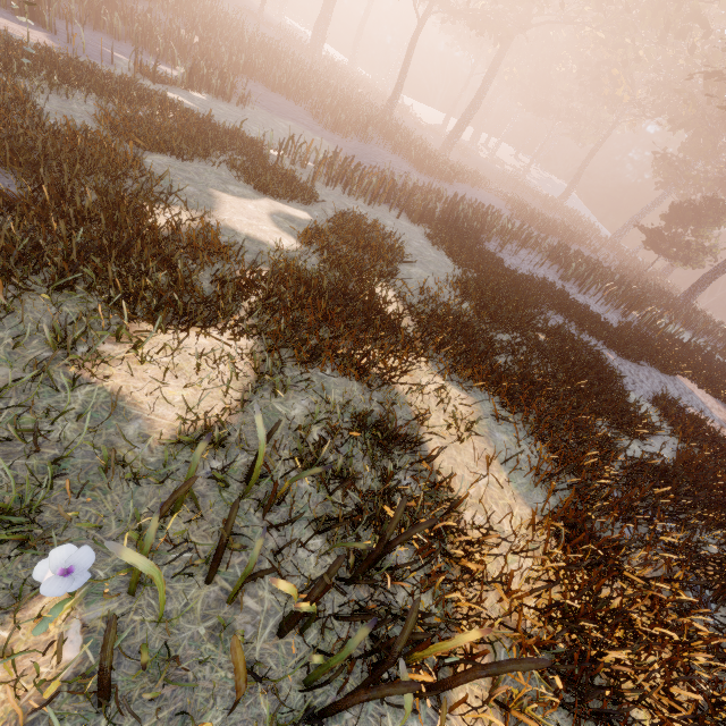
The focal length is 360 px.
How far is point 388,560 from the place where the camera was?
3.53 metres

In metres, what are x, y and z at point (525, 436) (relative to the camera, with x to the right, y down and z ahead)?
(2.63, 1.18, 5.86)

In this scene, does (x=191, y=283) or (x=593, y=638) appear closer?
(x=593, y=638)

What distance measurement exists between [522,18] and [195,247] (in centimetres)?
4510

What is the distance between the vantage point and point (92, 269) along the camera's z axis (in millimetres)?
4605

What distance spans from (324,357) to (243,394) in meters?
1.30

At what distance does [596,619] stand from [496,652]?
1.44 m

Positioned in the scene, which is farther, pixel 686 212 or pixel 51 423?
pixel 686 212

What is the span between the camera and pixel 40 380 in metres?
3.23

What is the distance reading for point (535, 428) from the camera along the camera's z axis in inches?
253

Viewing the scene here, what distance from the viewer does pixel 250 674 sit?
2.34 m

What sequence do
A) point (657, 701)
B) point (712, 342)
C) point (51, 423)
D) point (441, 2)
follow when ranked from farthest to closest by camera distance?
1. point (441, 2)
2. point (712, 342)
3. point (657, 701)
4. point (51, 423)

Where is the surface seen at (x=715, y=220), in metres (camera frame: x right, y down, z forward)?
(27.43, -11.09, 28.27)

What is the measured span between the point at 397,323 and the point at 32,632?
586cm

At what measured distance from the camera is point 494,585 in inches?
150

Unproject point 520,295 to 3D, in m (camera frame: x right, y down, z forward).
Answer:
(5.17, -2.22, 11.95)

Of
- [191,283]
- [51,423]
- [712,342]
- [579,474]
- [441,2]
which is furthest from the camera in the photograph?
[441,2]

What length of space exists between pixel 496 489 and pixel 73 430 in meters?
4.82

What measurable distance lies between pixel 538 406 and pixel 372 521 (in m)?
4.97

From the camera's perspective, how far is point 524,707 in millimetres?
2877

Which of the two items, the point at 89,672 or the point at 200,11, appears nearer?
the point at 89,672

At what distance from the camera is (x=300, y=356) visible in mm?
5020

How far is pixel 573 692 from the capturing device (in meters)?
3.32
